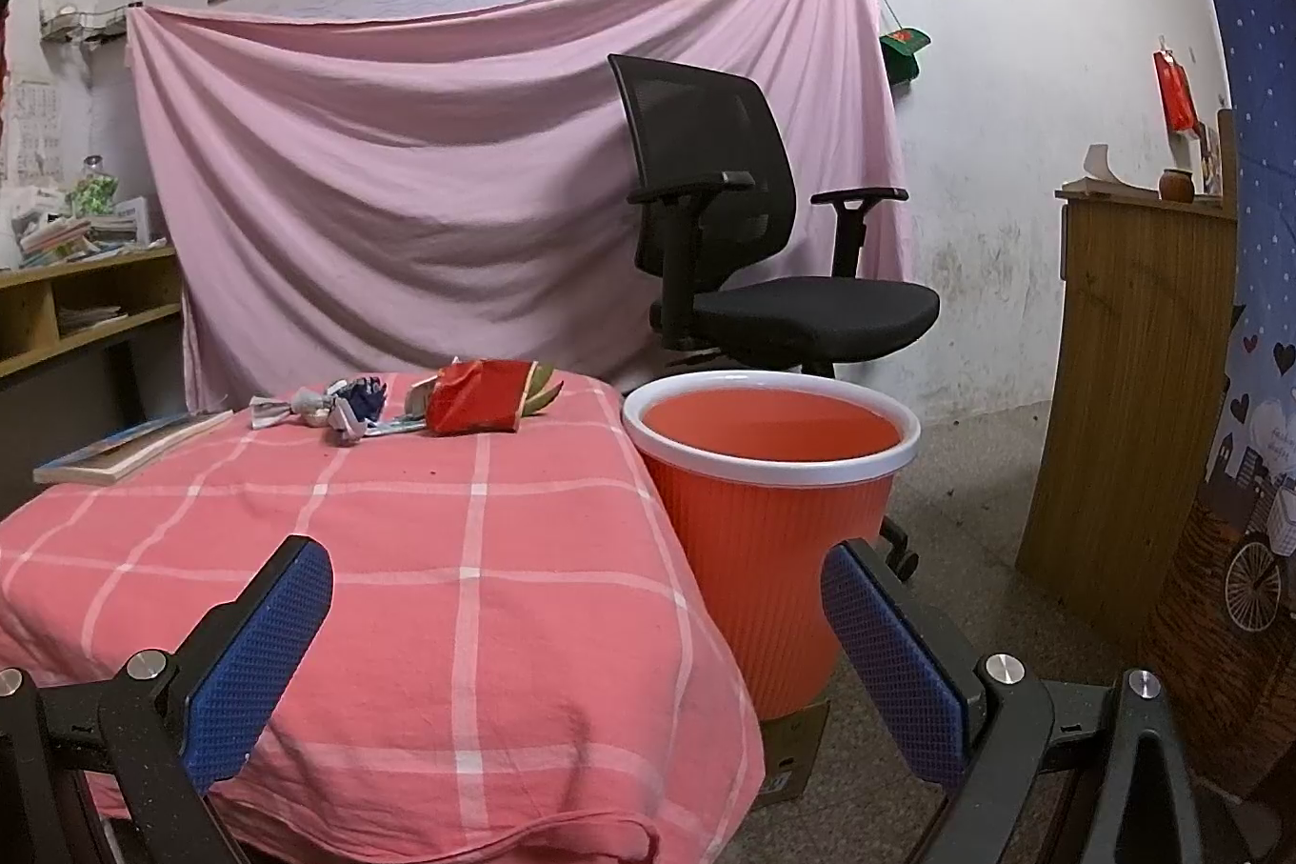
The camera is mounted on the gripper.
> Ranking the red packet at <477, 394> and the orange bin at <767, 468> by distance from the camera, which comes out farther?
The red packet lies farther out.
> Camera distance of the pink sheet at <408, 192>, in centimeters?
Somewhere near 119.1 cm.
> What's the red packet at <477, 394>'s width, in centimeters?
7.4 cm
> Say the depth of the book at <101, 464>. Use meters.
The depth is 0.387 m.
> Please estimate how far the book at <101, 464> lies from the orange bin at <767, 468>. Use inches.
About 21.5 in.
